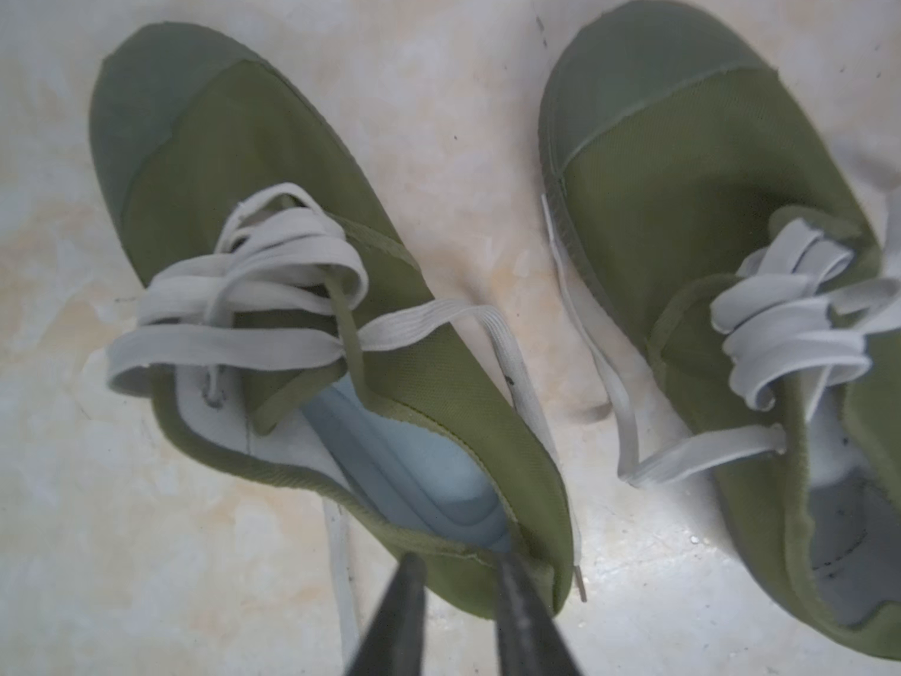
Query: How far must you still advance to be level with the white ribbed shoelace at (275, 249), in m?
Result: 0.045 m.
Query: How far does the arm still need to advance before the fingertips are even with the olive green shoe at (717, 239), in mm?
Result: 82 mm.
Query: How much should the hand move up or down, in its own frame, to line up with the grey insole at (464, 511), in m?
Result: Down by 0.044 m.
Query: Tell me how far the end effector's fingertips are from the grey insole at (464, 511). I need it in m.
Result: 0.069 m.
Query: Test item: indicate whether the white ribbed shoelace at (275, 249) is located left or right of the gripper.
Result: Left.
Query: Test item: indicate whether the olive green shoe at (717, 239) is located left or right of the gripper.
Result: Right.
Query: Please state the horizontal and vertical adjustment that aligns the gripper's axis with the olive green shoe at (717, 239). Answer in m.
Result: Right by 0.099 m, up by 0.052 m.
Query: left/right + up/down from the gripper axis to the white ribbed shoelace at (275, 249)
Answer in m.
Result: Left by 0.047 m, up by 0.059 m.
